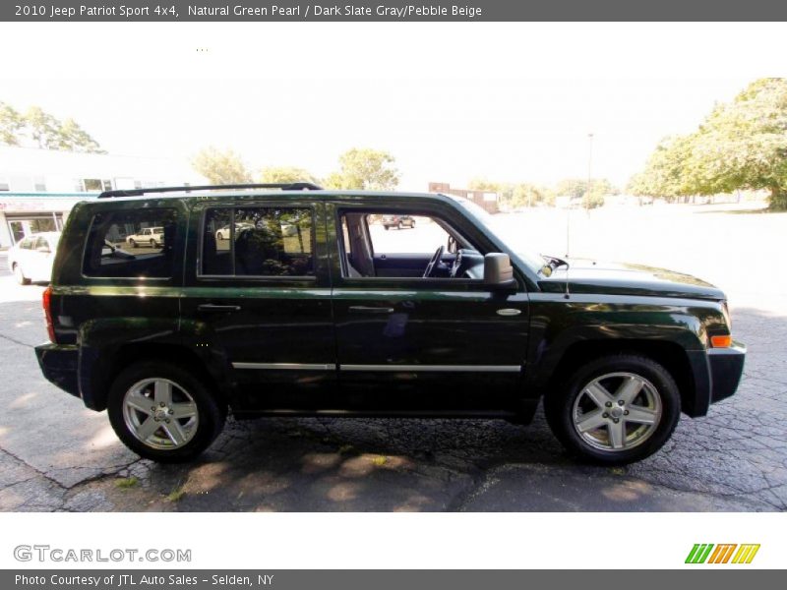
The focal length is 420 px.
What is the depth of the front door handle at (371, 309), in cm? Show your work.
Edge pixels: (348, 308), (394, 310)
Real span ≈ 30.3 cm
Span in pixels = √((394 - 348)² + (310 - 308)²) = 46 px
Distance = focal length · real span / span in pixels = 420 · 30.3 / 46 = 276.7 cm
